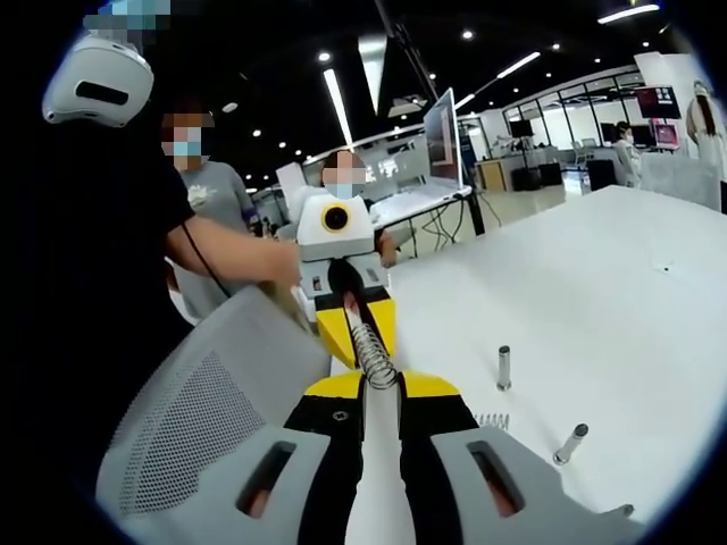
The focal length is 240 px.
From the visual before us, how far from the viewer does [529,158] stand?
4.21 meters

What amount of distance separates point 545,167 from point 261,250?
5750 mm

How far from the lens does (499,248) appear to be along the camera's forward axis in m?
0.52

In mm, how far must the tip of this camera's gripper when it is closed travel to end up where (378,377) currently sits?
10

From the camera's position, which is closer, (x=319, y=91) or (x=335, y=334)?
(x=335, y=334)

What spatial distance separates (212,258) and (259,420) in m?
0.25

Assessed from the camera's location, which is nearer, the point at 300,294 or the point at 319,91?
the point at 300,294

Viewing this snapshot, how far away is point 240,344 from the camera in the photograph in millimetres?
250

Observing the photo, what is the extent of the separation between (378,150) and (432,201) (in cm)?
543.4

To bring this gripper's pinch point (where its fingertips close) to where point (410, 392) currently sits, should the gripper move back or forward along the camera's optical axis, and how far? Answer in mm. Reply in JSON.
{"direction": "back", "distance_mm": 38}

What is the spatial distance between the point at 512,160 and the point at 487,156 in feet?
2.95

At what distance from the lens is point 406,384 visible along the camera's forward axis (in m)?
0.10

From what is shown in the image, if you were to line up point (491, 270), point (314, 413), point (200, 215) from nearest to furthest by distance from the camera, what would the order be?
1. point (314, 413)
2. point (491, 270)
3. point (200, 215)

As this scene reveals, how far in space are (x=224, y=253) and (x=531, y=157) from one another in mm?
5921

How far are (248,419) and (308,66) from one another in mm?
3688

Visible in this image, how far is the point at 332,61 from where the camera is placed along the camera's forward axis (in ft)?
7.89

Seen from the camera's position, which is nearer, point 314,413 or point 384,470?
point 314,413

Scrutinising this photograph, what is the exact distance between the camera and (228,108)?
2.45 meters

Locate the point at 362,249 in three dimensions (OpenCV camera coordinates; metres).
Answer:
(-0.012, -0.017, 0.241)

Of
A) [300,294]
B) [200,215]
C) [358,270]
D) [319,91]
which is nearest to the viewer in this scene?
[300,294]

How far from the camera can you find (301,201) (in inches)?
9.13

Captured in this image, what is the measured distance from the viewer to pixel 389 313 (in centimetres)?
16.8

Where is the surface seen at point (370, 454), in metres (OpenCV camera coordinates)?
(-0.004, 0.186, 0.184)

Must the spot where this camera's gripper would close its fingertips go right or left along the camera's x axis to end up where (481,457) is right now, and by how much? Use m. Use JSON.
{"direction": "right", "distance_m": 0.024}

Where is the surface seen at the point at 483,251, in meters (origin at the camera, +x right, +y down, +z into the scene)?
(0.260, -0.035, 0.536)

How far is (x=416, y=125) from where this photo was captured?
5.03 meters

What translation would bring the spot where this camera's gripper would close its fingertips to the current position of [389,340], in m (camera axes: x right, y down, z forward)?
(0.005, -0.015, 0.022)
